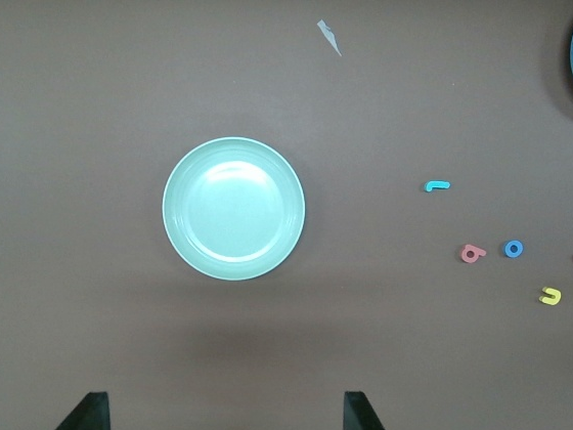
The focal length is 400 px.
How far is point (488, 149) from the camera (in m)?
0.552
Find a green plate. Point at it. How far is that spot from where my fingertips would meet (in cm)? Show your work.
Where the fingertips would meet: at (228, 400), depth ≈ 16.4 cm
Green plate: at (232, 207), depth ≈ 57.1 cm
Ahead = object depth − fingertip depth = 57.1 − 16.4 = 40.7 cm
Right of the fingertips ≈ -1.9 cm
Down from the fingertips ≈ -12.4 cm
Total distance = √(ahead² + right² + down²) = √(40.7² + (-1.9)² + (-12.4)²) = 42.6 cm
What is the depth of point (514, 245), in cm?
56.6
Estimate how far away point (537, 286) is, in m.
0.578
